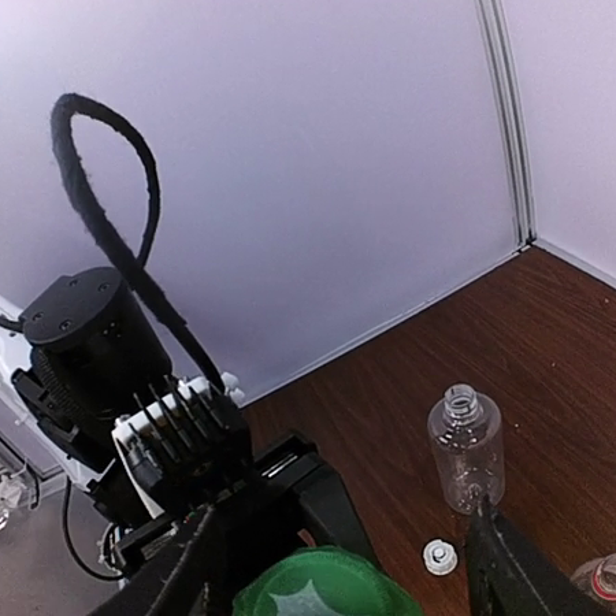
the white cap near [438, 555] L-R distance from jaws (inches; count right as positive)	+3.8
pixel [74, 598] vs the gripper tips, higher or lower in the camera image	lower
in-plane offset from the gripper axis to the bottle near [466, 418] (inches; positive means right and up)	+4.2, -6.6
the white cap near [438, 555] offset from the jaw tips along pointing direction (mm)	195
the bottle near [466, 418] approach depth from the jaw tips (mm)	236
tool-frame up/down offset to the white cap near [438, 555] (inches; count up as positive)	-12.4
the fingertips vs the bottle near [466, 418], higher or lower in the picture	lower
